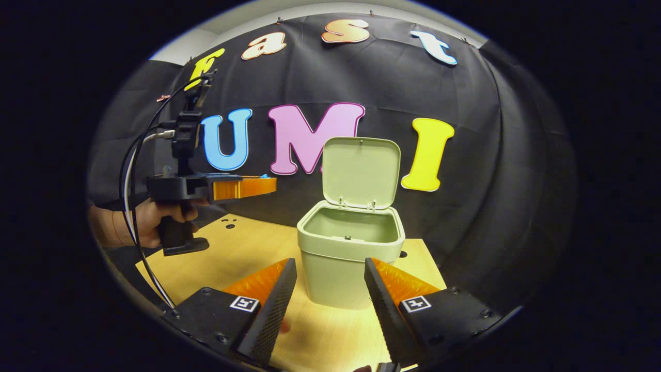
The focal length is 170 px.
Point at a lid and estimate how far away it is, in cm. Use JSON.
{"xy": [361, 159], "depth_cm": 38.5}
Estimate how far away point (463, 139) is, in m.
0.42
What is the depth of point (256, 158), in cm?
61.2
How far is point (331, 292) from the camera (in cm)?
30.3
